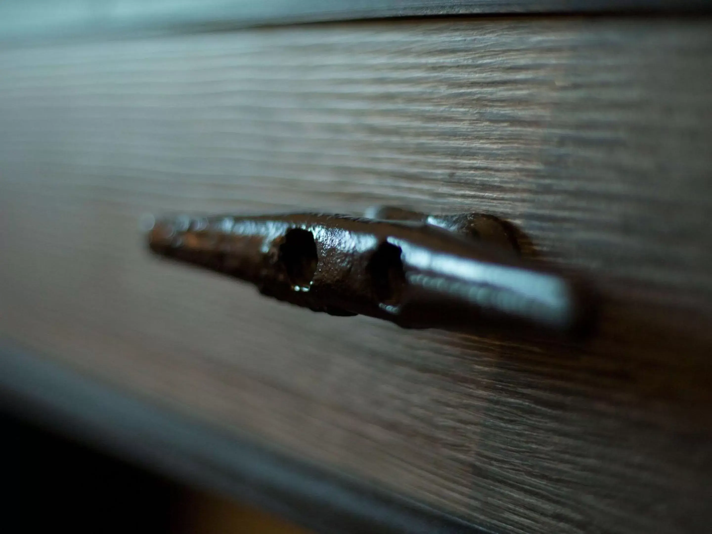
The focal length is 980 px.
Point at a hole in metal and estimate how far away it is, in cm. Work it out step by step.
Location: (299, 257)
Opposite edges: (296, 228), (302, 290)
Span in the image = √((302 − 296)² + (290 − 228)²) = 62 px
Real span ≈ 1.2 cm
Distance from the camera = focal length × real span / span in the image = 980 × 1.2 / 62 = 19.0 cm
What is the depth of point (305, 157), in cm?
22.4
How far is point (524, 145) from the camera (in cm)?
18.6
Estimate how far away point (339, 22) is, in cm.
21.5
